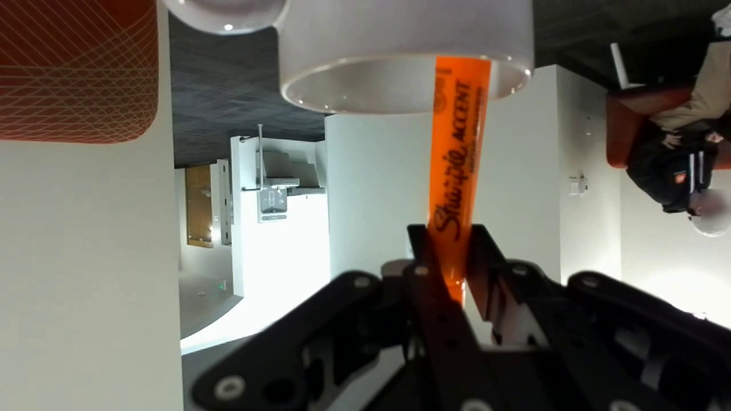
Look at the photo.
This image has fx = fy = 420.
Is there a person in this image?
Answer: Yes
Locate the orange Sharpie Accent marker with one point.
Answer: (458,148)
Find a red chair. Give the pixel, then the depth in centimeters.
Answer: (619,132), 281cm
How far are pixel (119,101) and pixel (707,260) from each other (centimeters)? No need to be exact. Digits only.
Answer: 410
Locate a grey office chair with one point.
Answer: Not in frame
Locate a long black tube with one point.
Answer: Not in the image
